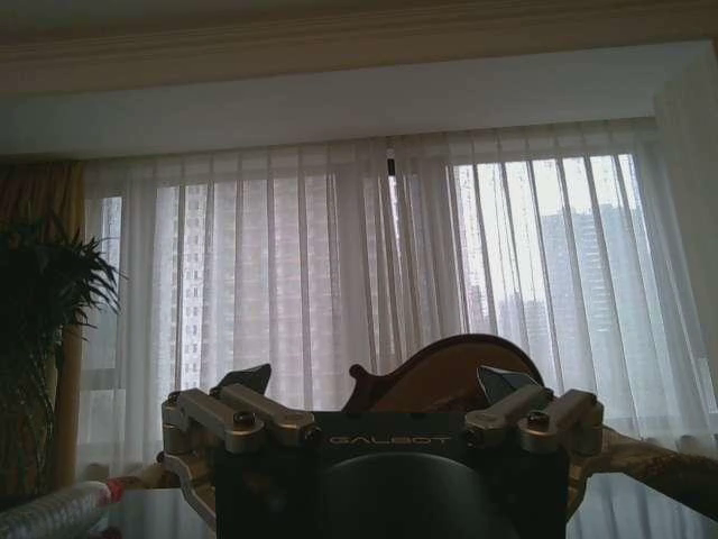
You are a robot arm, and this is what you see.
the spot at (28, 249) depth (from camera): 1.826 metres.
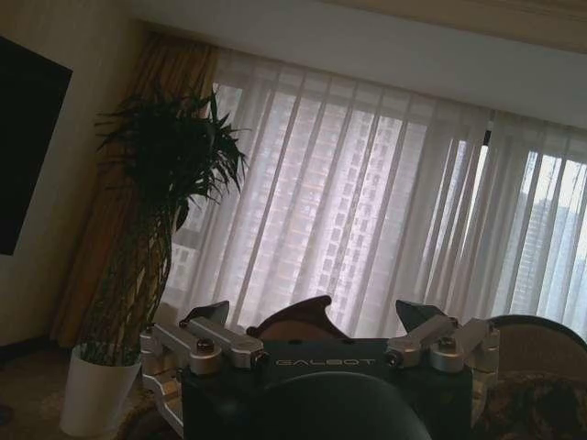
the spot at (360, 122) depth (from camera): 2.519 metres.
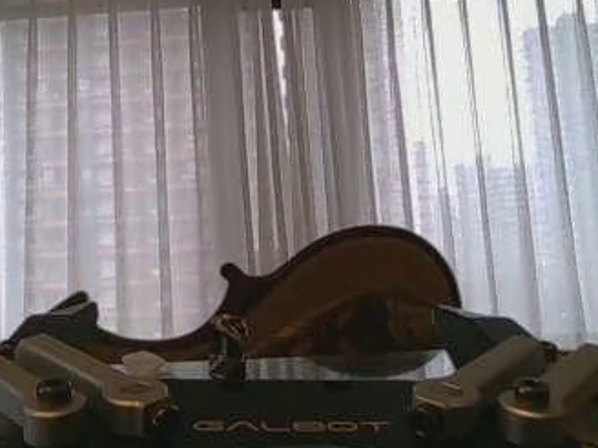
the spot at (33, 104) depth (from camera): 3.165 metres.
